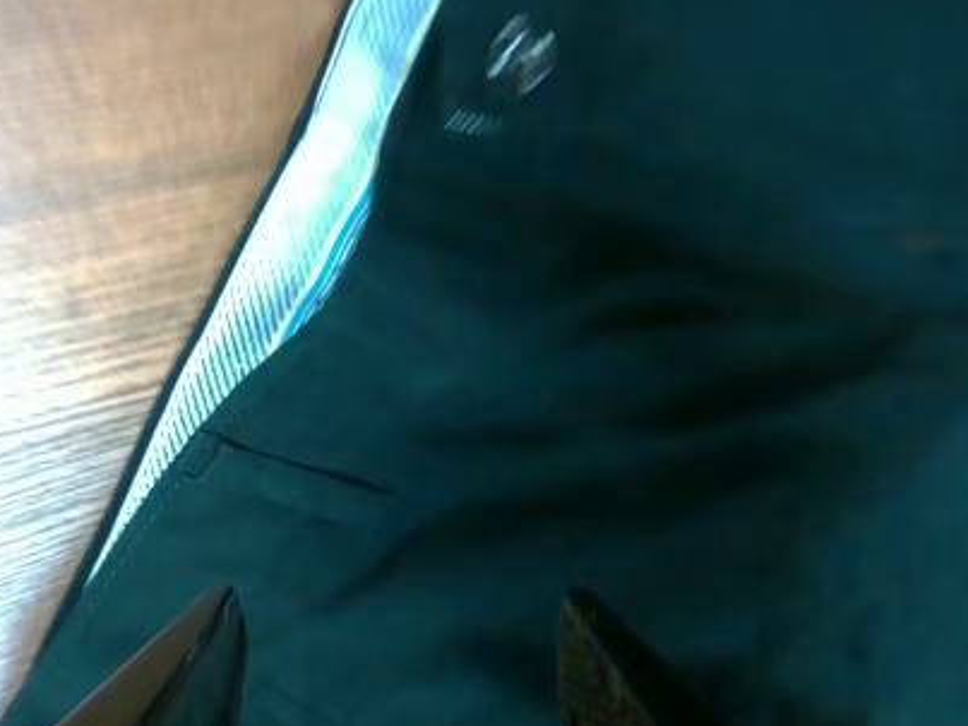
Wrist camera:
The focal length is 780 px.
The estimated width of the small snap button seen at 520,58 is 1.5 cm.
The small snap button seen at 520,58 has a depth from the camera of 19.4 cm.
